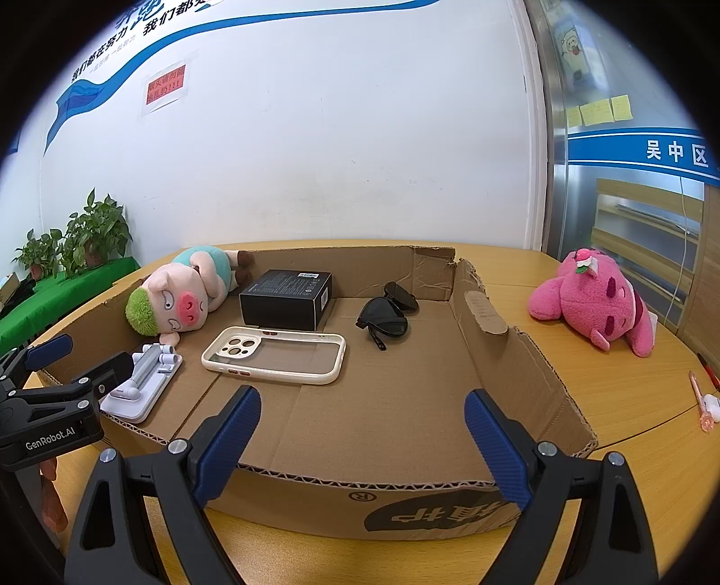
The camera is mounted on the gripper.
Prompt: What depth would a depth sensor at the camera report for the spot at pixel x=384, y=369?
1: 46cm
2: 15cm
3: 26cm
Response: 3: 26cm

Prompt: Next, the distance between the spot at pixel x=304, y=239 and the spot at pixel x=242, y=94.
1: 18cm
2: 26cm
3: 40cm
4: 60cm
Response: 4: 60cm

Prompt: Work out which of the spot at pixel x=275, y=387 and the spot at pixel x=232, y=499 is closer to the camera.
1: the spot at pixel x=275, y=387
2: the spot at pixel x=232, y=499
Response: 2: the spot at pixel x=232, y=499

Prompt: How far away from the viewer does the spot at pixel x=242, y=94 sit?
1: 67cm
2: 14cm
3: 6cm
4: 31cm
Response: 1: 67cm

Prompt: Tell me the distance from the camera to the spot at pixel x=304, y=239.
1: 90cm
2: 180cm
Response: 1: 90cm

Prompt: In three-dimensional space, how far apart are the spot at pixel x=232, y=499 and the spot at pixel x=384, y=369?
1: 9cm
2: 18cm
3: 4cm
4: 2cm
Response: 2: 18cm

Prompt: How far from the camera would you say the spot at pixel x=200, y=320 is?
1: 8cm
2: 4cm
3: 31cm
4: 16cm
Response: 3: 31cm

